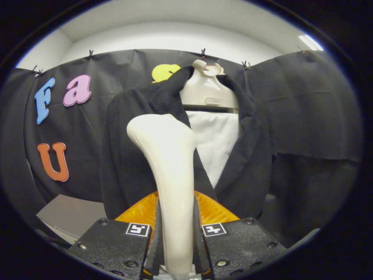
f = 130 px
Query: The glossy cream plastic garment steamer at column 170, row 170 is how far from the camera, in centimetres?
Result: The camera is 11.5 centimetres from the glossy cream plastic garment steamer at column 170, row 170.
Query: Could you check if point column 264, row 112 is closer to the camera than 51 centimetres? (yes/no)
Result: yes
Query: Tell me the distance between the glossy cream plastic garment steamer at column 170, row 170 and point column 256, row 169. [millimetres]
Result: I get 207 millimetres.
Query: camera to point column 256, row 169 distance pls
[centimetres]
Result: About 23.1 centimetres.
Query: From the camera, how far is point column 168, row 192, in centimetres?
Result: Point column 168, row 192 sits about 10.6 centimetres away.
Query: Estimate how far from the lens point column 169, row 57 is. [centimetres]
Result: Roughly 62.7 centimetres from the viewpoint.
